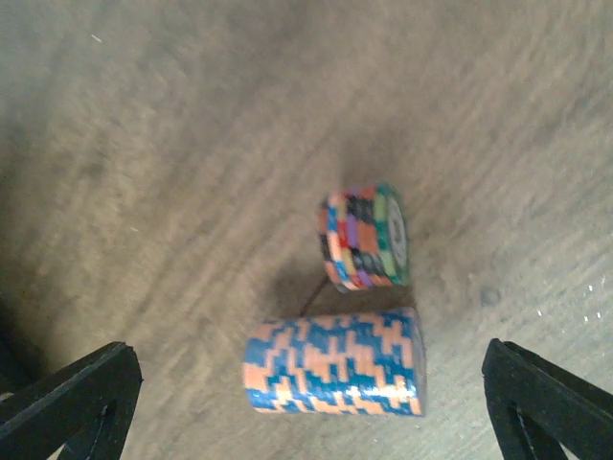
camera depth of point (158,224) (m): 0.211
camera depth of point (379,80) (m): 0.159
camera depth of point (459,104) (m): 0.149
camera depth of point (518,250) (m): 0.147
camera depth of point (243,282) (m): 0.194
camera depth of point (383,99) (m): 0.159
